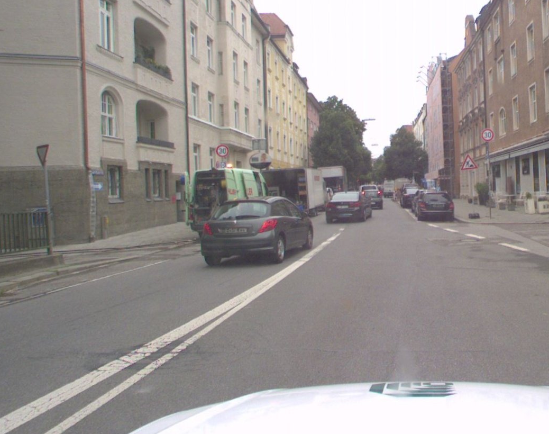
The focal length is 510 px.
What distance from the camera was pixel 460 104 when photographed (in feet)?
167

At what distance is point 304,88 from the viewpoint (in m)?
73.3

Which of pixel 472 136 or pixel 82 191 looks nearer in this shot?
pixel 82 191

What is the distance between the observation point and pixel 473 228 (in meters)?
17.7

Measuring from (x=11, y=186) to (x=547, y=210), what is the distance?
21384mm

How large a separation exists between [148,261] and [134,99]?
1303 cm

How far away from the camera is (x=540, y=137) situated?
2401 cm

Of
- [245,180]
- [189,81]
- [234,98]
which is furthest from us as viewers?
[234,98]

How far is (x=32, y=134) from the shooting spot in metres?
20.9

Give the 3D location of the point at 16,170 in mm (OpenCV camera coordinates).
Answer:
(-8570, -1707, 20808)

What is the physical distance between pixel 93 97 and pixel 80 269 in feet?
35.3

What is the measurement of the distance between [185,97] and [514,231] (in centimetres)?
2085

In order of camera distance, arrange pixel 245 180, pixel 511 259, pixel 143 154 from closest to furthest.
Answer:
pixel 511 259 → pixel 245 180 → pixel 143 154

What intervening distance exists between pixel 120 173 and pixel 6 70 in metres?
5.38

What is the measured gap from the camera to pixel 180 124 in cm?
3009

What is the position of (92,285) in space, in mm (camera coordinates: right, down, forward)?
(-3070, 1177, 10452)

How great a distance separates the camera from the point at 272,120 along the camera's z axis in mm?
52481

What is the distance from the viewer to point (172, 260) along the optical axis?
1376cm

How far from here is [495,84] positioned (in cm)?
3438

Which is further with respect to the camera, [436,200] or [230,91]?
[230,91]

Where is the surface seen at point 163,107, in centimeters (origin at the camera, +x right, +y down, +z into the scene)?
(-520, -556, 2800)

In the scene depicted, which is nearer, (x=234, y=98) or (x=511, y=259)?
(x=511, y=259)

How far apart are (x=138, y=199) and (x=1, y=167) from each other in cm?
553
